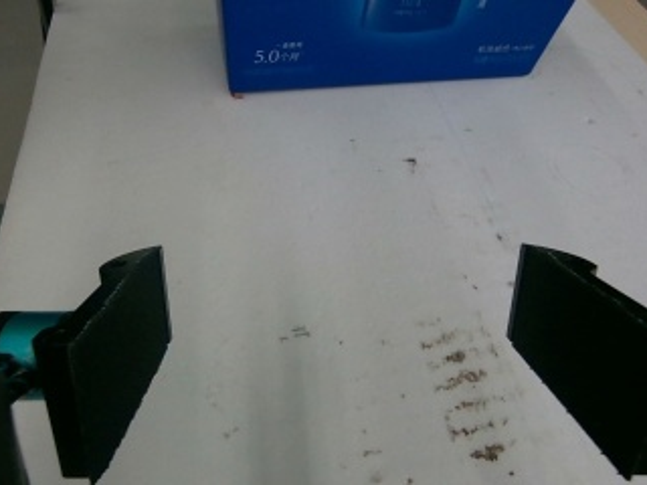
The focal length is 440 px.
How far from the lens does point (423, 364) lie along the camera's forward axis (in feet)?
0.747

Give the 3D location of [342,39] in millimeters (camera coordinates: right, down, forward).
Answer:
(13, -140, 304)

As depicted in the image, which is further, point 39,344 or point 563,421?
point 563,421

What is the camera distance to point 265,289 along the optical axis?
240 mm

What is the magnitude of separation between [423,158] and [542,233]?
89 millimetres

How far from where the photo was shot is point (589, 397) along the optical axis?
8.3 cm

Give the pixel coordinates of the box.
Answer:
(391, 41)

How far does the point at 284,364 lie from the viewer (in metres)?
0.219

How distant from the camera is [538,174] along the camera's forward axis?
1.021 ft

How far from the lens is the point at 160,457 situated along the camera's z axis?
18.9cm

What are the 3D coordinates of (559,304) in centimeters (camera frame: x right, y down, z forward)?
(4.7, 1.2, 9.1)

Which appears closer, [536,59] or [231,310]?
[231,310]

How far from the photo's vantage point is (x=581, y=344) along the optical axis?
0.277 ft

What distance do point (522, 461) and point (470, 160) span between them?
189 mm

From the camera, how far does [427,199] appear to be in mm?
288

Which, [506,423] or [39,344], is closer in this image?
[39,344]

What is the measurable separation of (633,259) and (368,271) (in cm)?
16.6

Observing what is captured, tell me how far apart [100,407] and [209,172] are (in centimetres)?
22.7
